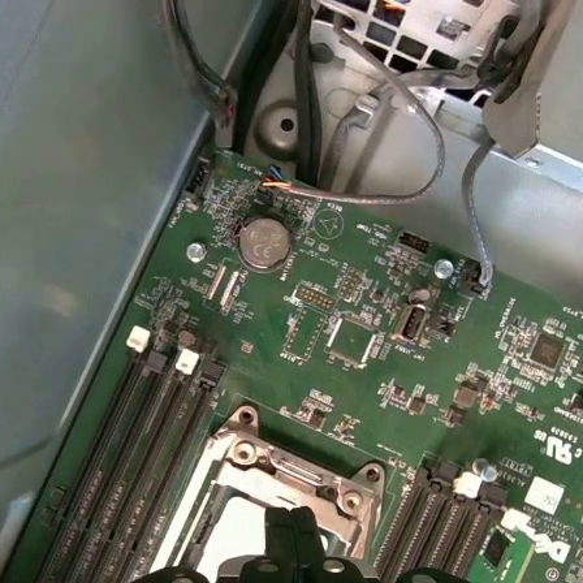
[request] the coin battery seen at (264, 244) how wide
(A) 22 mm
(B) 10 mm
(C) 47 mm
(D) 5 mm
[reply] A
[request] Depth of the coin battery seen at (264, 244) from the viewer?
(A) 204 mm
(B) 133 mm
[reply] A
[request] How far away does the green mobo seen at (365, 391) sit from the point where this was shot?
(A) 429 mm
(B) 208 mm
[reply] B
